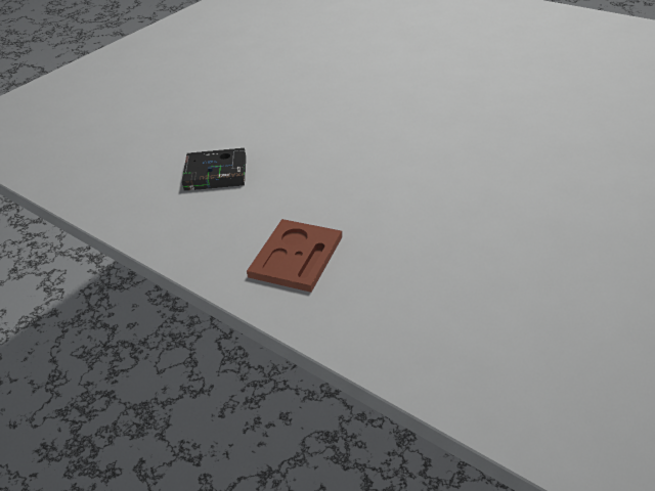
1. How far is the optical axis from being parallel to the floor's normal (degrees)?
49°
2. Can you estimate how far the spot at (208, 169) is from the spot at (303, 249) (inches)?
10 in
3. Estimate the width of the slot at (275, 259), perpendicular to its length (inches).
1 in
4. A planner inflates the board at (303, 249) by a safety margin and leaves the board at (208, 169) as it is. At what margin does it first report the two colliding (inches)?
5 in
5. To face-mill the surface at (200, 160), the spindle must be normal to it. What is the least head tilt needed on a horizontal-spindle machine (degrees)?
90°
